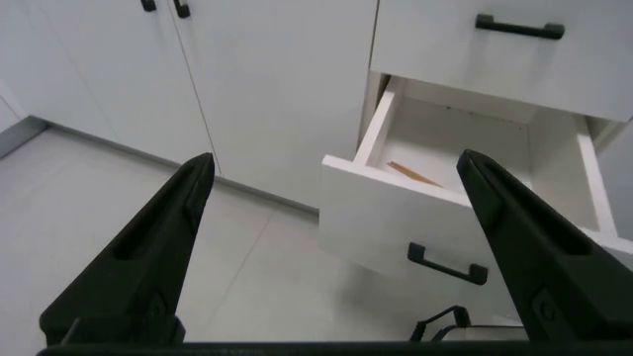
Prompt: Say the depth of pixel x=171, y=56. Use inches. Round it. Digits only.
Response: 27

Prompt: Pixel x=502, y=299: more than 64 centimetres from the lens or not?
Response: no

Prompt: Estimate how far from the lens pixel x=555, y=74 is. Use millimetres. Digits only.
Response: 444

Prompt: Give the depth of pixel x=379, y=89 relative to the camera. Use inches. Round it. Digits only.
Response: 22

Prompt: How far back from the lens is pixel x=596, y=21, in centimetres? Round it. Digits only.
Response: 39

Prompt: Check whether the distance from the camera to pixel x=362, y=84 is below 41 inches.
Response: yes

